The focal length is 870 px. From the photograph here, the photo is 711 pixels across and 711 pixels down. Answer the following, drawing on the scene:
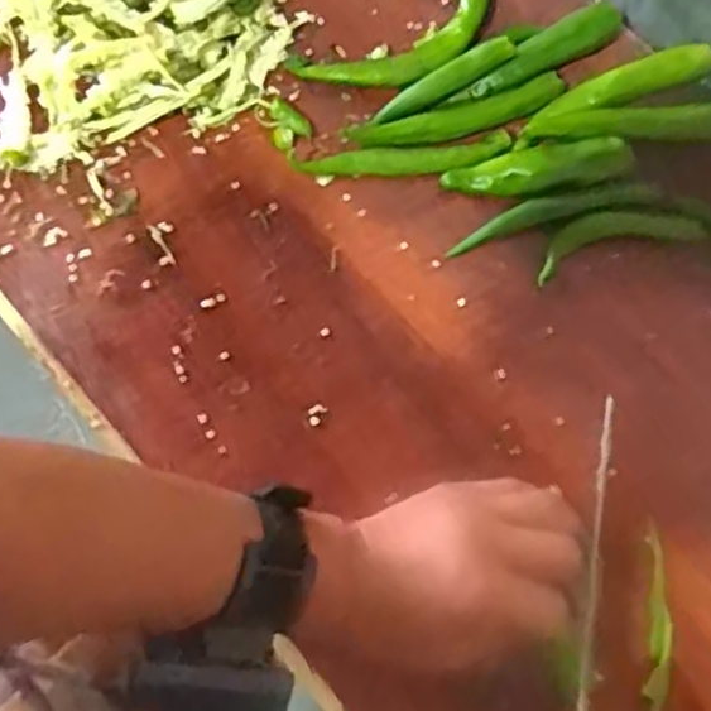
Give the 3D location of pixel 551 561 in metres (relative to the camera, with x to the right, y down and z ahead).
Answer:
(0.093, 0.094, 0.426)

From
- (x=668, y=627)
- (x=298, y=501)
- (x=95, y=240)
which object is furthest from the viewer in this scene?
(x=95, y=240)

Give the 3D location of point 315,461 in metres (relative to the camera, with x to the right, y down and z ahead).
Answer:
(-0.020, 0.054, 0.486)

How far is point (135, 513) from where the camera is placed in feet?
1.192

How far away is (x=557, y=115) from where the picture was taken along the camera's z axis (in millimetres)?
499

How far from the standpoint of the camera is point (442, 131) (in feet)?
1.653

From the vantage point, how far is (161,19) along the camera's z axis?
51.0 cm

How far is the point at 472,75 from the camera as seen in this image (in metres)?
0.498

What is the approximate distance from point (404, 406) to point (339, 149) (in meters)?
0.155

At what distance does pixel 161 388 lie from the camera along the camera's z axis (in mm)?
497

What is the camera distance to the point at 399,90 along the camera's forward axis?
20.00 inches

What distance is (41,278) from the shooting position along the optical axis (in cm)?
51.0

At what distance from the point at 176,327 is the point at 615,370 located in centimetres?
24.7

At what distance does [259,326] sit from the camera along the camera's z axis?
1.645 feet

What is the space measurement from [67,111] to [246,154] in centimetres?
10.9

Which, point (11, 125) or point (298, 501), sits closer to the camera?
point (298, 501)

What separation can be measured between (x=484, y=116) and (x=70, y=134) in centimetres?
24.5

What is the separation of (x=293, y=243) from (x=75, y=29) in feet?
0.605

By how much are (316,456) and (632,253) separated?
21.2cm

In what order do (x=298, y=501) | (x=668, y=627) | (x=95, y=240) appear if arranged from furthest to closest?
(x=95, y=240) → (x=668, y=627) → (x=298, y=501)

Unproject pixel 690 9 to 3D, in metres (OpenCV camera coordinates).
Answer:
(0.200, -0.206, 0.481)

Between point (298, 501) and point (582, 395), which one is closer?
point (298, 501)
